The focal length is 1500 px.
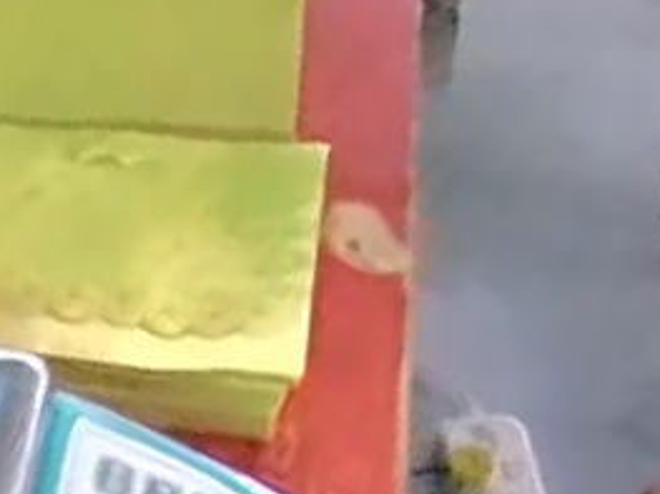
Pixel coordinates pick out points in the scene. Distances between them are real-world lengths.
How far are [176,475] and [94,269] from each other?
11.5cm

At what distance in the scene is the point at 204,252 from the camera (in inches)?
23.36

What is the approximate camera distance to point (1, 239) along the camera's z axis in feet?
1.903

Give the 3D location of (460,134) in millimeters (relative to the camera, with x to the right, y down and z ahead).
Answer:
(176, -152, 2017)

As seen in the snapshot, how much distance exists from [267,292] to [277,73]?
120 mm

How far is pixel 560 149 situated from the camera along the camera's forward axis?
2060 mm

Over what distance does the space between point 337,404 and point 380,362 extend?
36 mm

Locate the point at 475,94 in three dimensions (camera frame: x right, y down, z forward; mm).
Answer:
(196, -206, 2014)

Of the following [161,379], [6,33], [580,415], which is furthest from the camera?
[580,415]

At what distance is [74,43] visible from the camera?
62.3cm

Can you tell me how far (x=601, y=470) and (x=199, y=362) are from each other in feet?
3.953

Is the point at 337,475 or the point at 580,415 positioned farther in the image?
the point at 580,415

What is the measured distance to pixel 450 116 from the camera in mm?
2003

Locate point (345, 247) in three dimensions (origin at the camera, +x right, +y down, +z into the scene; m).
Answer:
(0.006, 0.000, 0.648)

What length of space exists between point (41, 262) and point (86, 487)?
5.07 inches

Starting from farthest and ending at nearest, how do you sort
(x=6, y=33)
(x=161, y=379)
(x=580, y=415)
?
(x=580, y=415), (x=6, y=33), (x=161, y=379)

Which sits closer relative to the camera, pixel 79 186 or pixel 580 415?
pixel 79 186

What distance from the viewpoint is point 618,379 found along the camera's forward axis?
1711 mm

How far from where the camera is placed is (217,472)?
0.504 metres

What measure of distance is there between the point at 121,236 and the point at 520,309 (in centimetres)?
119.7

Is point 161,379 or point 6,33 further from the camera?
point 6,33

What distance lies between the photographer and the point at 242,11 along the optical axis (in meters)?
0.627

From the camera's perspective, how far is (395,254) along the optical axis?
0.643 metres
